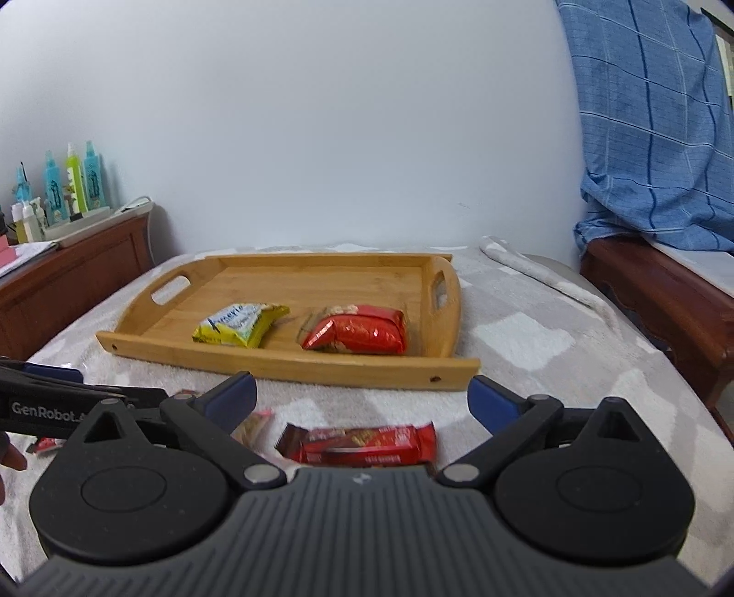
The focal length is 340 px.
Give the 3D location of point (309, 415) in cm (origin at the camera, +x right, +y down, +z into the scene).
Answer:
(-3.8, 8.7, 23.3)

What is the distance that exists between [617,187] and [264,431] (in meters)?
0.623

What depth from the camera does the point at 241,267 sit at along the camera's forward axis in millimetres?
499

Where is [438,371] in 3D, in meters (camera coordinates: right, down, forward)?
(0.053, 0.055, 0.234)

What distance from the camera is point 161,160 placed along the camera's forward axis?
2.199 feet

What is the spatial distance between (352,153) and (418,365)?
50.2 cm

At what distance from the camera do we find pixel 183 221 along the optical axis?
727mm

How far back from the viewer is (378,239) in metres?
0.684

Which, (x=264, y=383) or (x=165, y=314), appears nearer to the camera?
(x=264, y=383)

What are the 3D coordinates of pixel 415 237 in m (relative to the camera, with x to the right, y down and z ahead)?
(0.103, -0.110, 0.671)

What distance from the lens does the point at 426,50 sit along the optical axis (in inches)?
20.10

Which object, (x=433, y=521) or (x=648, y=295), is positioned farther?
(x=648, y=295)

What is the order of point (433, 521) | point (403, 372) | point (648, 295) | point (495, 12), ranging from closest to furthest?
1. point (433, 521)
2. point (403, 372)
3. point (648, 295)
4. point (495, 12)

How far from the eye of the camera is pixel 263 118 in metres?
0.609

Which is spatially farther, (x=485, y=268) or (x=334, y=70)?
(x=334, y=70)

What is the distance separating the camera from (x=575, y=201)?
22.87 inches

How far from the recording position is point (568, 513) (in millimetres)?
41

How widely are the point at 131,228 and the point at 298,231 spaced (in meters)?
0.378

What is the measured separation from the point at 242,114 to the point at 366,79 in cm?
26.2

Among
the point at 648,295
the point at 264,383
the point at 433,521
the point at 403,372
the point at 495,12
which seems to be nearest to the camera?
the point at 433,521

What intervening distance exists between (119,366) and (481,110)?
679mm

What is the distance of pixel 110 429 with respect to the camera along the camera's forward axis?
6.8cm

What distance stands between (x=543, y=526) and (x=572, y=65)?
0.741 meters
